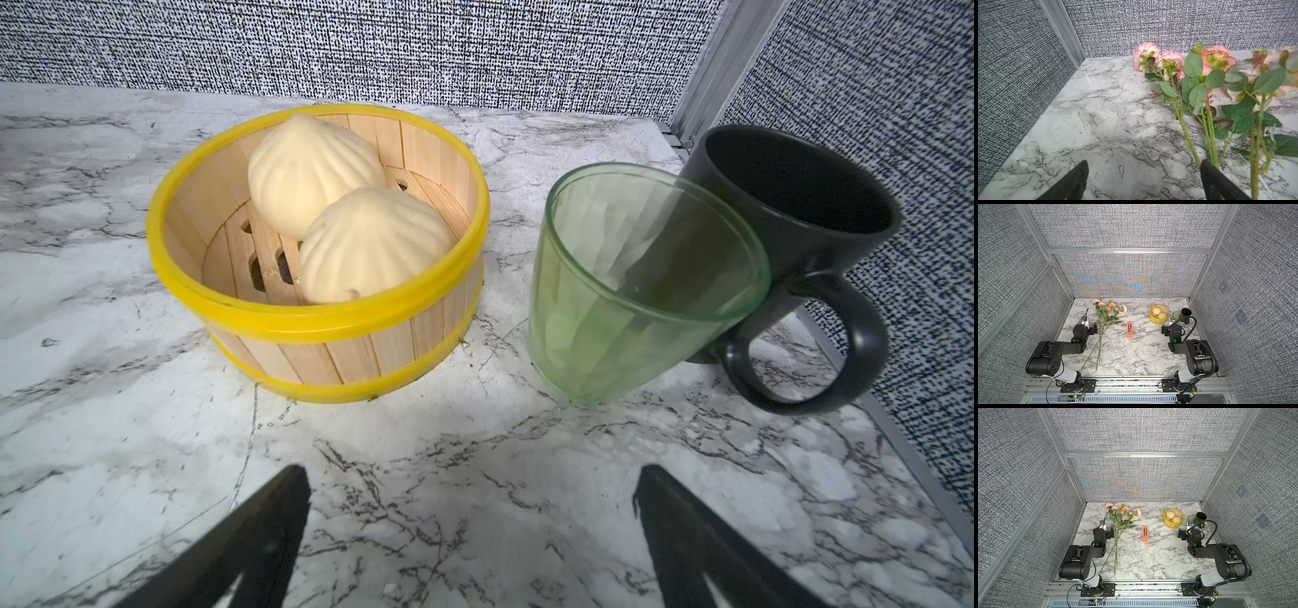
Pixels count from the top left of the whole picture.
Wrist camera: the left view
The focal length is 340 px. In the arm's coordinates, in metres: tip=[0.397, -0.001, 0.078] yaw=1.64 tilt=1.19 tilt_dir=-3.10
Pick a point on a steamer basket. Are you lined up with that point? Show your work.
Steamer basket: at (315, 322)
Going straight down, the gripper lands at: (464, 534)
Gap right in the image ≈ -0.062 m
Gap up in the image ≈ 0.054 m
Image right, in the arm's axes = (cos(yaw), sin(yaw)) = (cos(1.64), sin(1.64)) = (-0.069, 0.998)
Image up, in the arm's axes = (-sin(yaw), cos(yaw)) = (-0.998, -0.069)
Move = gap right × image right + gap up × image up = -0.062 × (-0.069, 0.998) + 0.054 × (-0.998, -0.069) = (-0.050, -0.066) m
Goal = tip + move = (0.397, -0.001) + (-0.050, -0.066) = (0.347, -0.067) m
Length of the move = √((-0.050)² + (-0.066)²) = 0.083 m
Lined up (within 0.02 m)? 0.083 ≥ 0.02, so no
